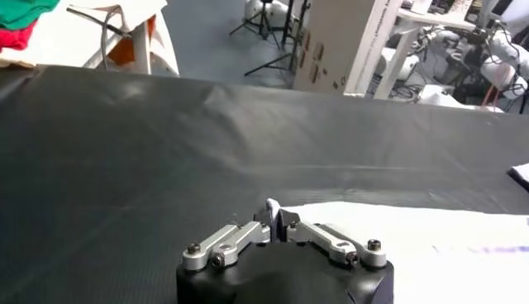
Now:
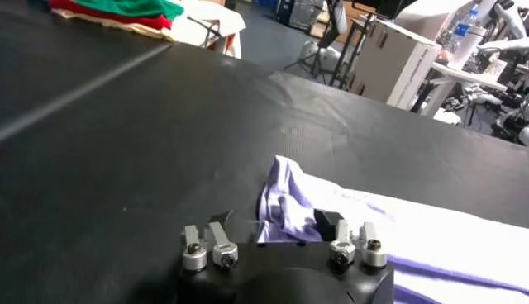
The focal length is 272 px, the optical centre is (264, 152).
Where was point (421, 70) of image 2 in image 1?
[387, 23]
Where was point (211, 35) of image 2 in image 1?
[109, 34]
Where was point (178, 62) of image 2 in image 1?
[35, 118]
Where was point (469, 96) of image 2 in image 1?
[429, 35]
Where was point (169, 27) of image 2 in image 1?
[17, 45]
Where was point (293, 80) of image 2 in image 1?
[243, 95]
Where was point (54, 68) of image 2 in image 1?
out of view
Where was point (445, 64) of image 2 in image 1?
[410, 9]
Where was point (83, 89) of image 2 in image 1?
out of view
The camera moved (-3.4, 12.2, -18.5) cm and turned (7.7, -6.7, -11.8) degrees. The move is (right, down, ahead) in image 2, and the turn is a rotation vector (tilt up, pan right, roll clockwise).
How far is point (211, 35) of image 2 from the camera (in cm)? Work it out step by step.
Same point in image 1: (109, 34)
Lens distortion: small
Without the rotation = (109, 34) rotated by (-7.7, 6.7, 11.8) degrees = (176, 57)
Shift in x = 176 - 211 = -35 px
Pixels from centre = 176 - 264 = -88 px
Depth = (focal length × move right - pixels from centre × move ahead) / shift = (272 × (-3.4) - (-88) × (-18.5)) / (-35) = (-924.8 - 1628) / (-35) = -2552.8 / (-35) = 72.9 cm
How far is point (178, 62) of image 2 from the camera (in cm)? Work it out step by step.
Same point in image 1: (35, 118)
Lens distortion: small
Without the rotation = (35, 118) rotated by (-7.7, 6.7, 11.8) degrees = (95, 117)
Shift in x = 95 - 178 = -83 px
Pixels from centre = 95 - 264 = -169 px
Depth = (focal length × move right - pixels from centre × move ahead) / shift = (272 × (-3.4) - (-169) × (-18.5)) / (-83) = (-924.8 - 3126.5) / (-83) = -4051.3 / (-83) = 48.8 cm
